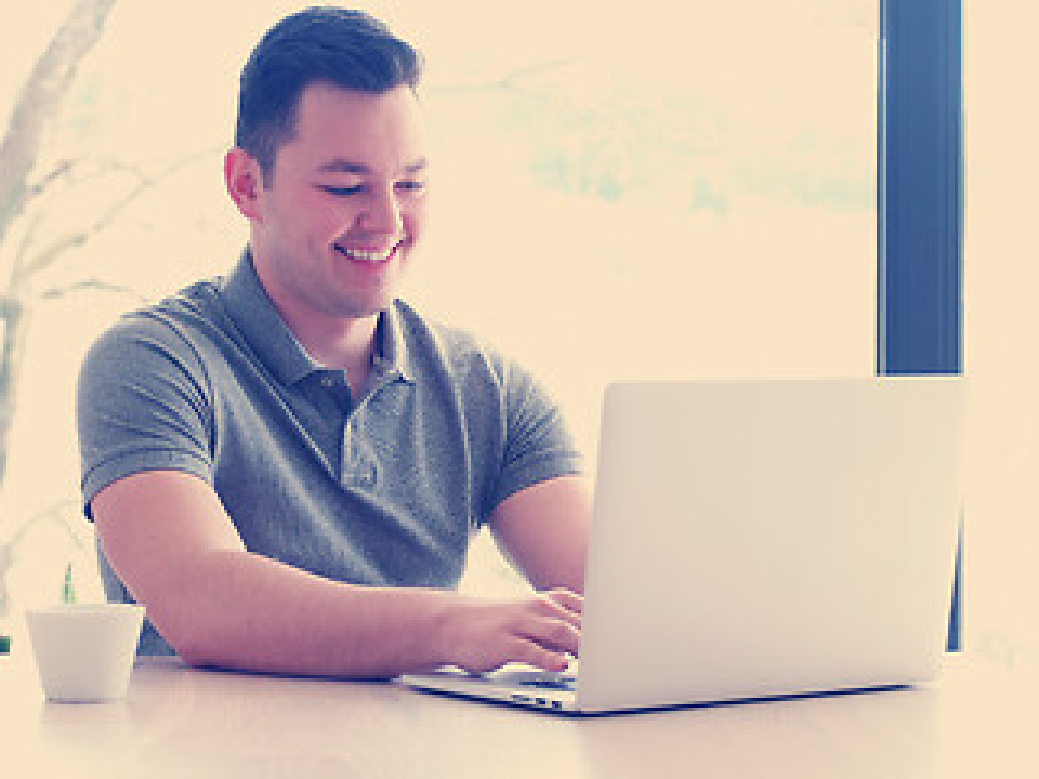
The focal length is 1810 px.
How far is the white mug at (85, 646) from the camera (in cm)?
151.0
